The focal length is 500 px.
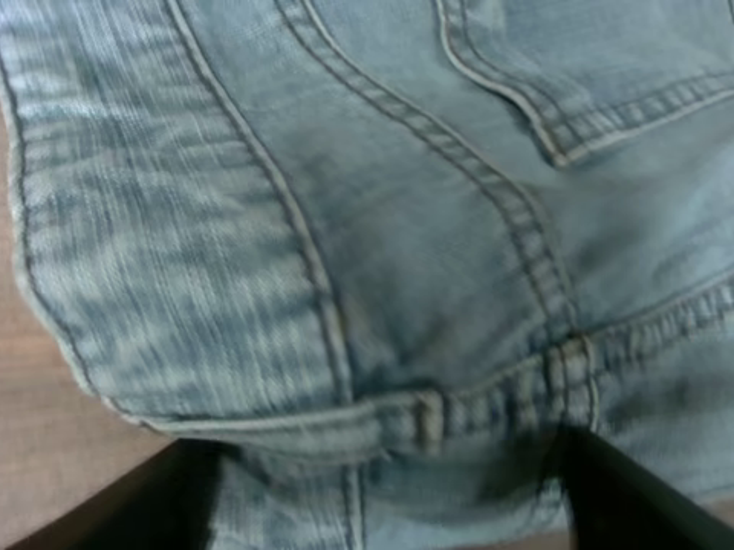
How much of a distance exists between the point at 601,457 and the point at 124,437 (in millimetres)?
122

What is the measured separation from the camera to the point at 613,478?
0.235 feet

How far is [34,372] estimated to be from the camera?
131 millimetres

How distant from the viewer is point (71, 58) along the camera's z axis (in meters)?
0.12

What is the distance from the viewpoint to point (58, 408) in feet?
0.44

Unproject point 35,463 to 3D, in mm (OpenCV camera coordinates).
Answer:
(-87, 50, 134)

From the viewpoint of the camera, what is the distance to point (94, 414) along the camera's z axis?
136mm

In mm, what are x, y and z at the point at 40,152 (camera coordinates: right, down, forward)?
(-78, -29, 122)

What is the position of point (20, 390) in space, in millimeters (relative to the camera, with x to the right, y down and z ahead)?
(-88, 30, 131)

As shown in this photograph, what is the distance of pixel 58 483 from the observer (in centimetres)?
13.6

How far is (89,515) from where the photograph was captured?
6.4 cm

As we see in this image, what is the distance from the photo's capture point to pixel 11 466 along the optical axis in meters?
0.13

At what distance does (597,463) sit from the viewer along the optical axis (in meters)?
0.08
